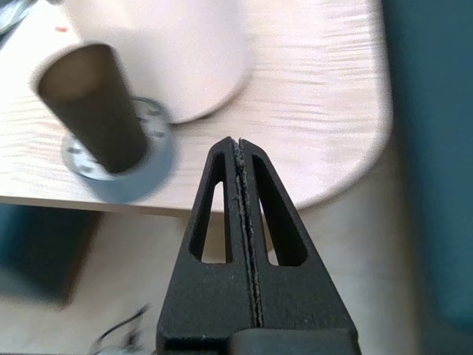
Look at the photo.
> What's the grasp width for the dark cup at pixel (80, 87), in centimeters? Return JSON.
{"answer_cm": 6.2}
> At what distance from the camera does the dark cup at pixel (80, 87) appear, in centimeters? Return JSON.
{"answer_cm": 32.4}
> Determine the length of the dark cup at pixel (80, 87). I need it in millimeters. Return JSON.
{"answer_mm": 122}
